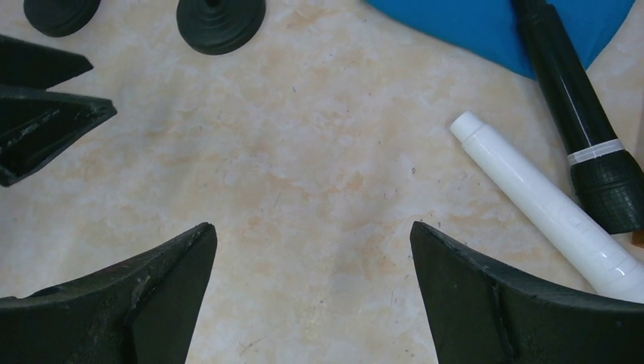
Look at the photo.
**Question:** What's the sideways correction so the jaws line up with the white microphone near column 602, row 261?
**Answer:** It comes to 213 mm right.

**Question:** What's the sideways correction so the jaws line up with the blue cloth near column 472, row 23?
**Answer:** It comes to 152 mm right.

**Question:** What's the sideways correction so the jaws line up with the black microphone near column 607, row 174?
**Answer:** It comes to 224 mm right.

**Question:** Would moving the gripper 15 mm in its pointing direction leave it still before the white microphone near column 602, row 261? Write 1 for yes and 0 for no.
**Answer:** 1

